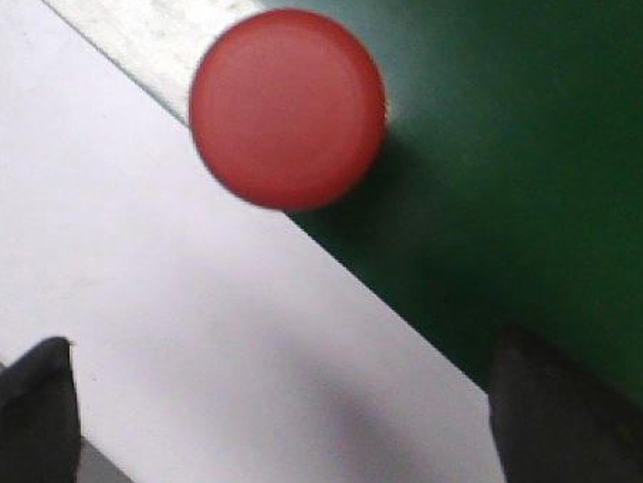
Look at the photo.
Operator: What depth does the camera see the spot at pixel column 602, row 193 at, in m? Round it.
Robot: About 0.21m.
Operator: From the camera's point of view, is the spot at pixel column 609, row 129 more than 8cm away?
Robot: Yes.
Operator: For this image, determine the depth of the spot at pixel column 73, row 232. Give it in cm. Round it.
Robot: About 27cm.
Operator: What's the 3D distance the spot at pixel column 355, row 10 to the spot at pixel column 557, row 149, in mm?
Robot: About 70mm.
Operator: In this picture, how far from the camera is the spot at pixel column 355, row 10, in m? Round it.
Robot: About 0.20m.
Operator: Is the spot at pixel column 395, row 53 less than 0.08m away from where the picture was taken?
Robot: No.
